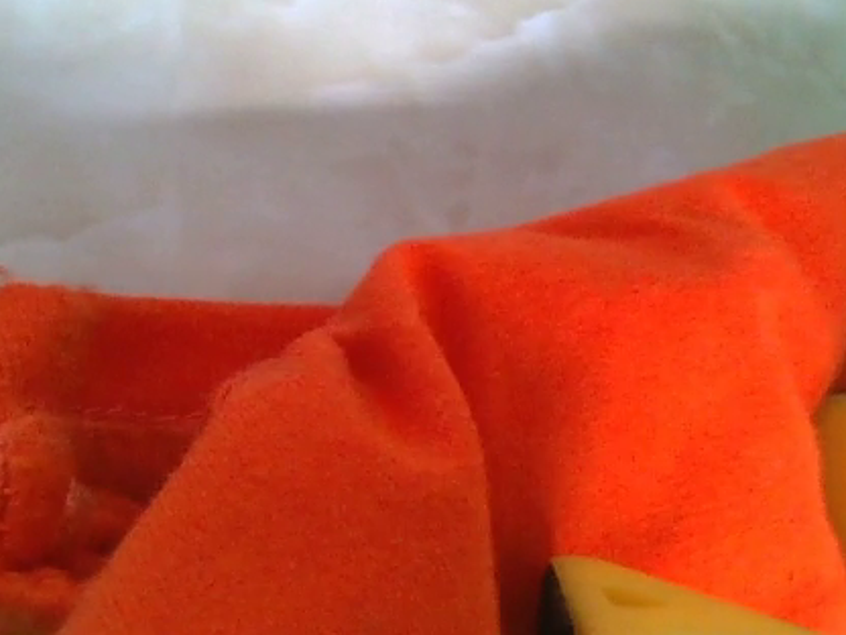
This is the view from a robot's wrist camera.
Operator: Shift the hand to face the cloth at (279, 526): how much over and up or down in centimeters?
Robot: 1.2 cm to the left / 2.7 cm up.
